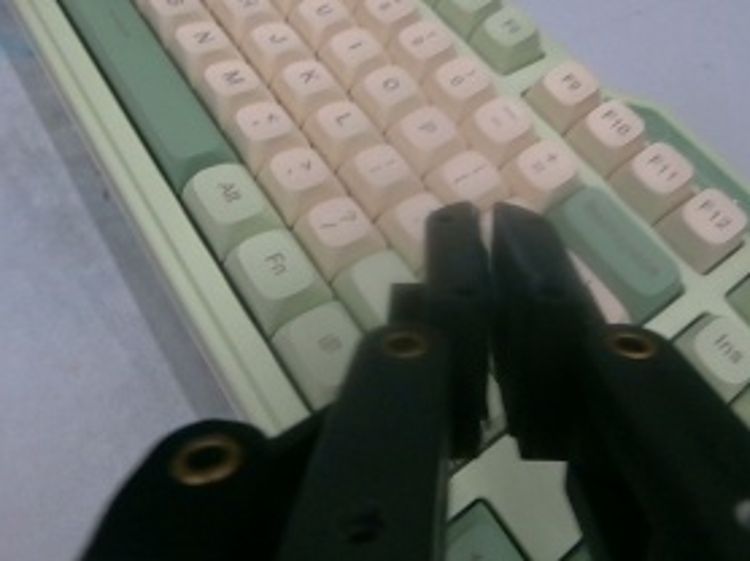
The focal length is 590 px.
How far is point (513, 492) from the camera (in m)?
0.122
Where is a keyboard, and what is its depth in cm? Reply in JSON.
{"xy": [316, 84], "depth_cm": 16.7}
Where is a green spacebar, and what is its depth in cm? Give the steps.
Pixel: (184, 138)
Endpoints: (99, 66), (150, 32)
Apparent size = √((150 − 99)² + (66 − 32)²) = 61 px
Physical size ≈ 1.7 cm
Depth = focal length × physical size ÷ apparent size = 590 × 1.7 ÷ 61 = 16.4 cm
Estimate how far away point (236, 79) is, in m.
0.164
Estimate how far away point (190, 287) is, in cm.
13.7
